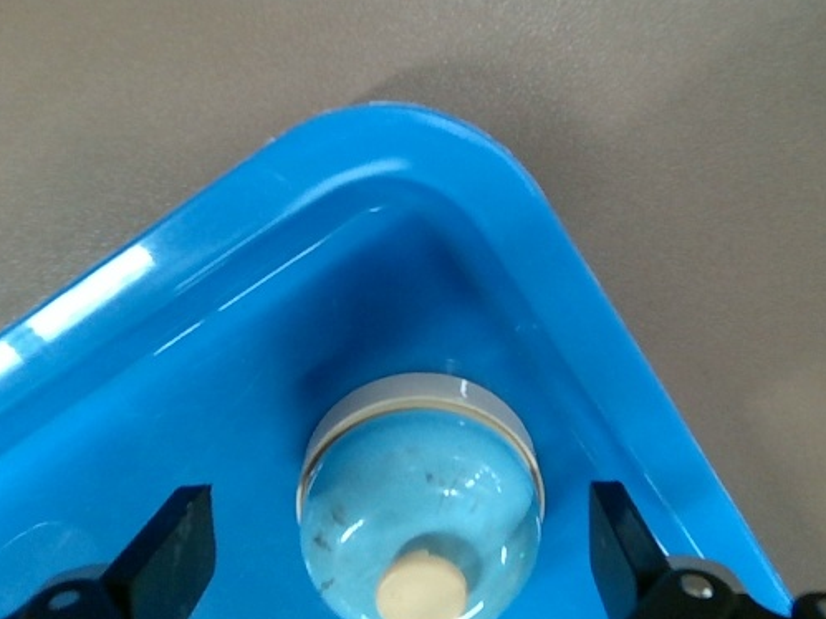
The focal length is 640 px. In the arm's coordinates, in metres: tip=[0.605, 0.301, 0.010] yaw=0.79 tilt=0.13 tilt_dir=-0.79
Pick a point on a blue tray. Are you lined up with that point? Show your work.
Blue tray: pixel (456, 169)
Where the gripper would land: (400, 495)
Gap right in the picture ≈ 0.015 m
Gap up in the picture ≈ 0.085 m
Picture right, in the arm's axes = (cos(yaw), sin(yaw)) = (cos(0.79), sin(0.79)) = (0.704, 0.710)
Picture up, in the arm's axes = (-sin(yaw), cos(yaw)) = (-0.710, 0.704)
Move = gap right × picture right + gap up × picture up = 0.015 × (0.704, 0.710) + 0.085 × (-0.710, 0.704) = (-0.050, 0.070) m
Target = tip + move = (0.605, 0.301) + (-0.050, 0.070) = (0.555, 0.371) m
Distance to move = √((-0.050)² + 0.070²) = 0.086 m
Lined up (within 0.02 m)? 0.086 ≥ 0.02, so no
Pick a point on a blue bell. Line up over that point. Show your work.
Blue bell: pixel (419, 510)
Where the gripper would land: (400, 495)
Gap right in the picture ≈ 0.006 m
Gap up in the picture ≈ 0.012 m (measured parallel to the ground, though from here the point appears below the landing spot)
Picture right, in the arm's axes = (cos(yaw), sin(yaw)) = (cos(0.79), sin(0.79)) = (0.704, 0.710)
Picture up, in the arm's axes = (-sin(yaw), cos(yaw)) = (-0.710, 0.704)
Move = gap right × picture right + gap up × picture up = 0.006 × (0.704, 0.710) + 0.012 × (-0.710, 0.704) = (-0.004, 0.013) m
Target = tip + move = (0.605, 0.301) + (-0.004, 0.013) = (0.601, 0.314) m
Distance to move = √((-0.004)² + 0.013²) = 0.014 m
Lined up before the move (within 0.02 m)? 0.014 < 0.02, so yes
